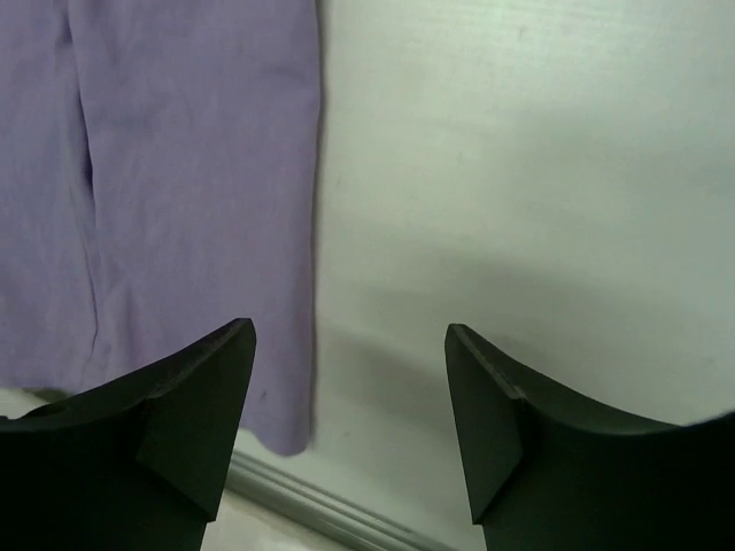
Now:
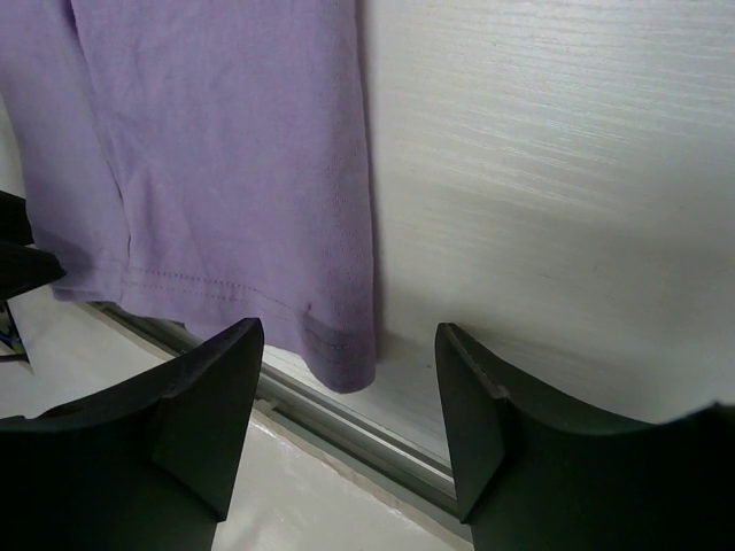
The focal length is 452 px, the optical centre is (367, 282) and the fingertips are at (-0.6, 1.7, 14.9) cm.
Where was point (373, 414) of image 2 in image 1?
[306, 478]
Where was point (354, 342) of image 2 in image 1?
[295, 421]
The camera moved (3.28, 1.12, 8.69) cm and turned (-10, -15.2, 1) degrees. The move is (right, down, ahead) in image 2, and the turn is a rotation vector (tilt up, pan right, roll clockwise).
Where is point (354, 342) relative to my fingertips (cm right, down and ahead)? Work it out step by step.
Match in image 1: (295, 421)
Lens distortion: small
Corrected for the turn = (295, 421) rotated by (10, 15.2, -1) degrees = (418, 337)
Disparity in x = 418 - 354 = 64 px
Pixels from centre = 418 - 367 = 51 px
Depth = (focal length · move right - pixels from centre · move ahead) / disparity = (452 · 3.28 - 51 · 8.69) / 64 = (1482.56 - 443.19) / 64 = 1039.37 / 64 = 16.2 cm
Right of the camera = (x - centre x) · depth / focal length = (354 - 367) · 16.2 / 452 = -0.5 cm
Down from the camera = (y - centre y) · depth / focal length = (342 - 282) · 16.2 / 452 = 2.2 cm
From the fingertips = (right, down, depth) - fingertips = (-0.5, 2.2, 16.2) - (-0.6, 1.7, 14.9) = (0.1, 0.5, 1.3) cm
Would closing now pinch that exact spot? maybe
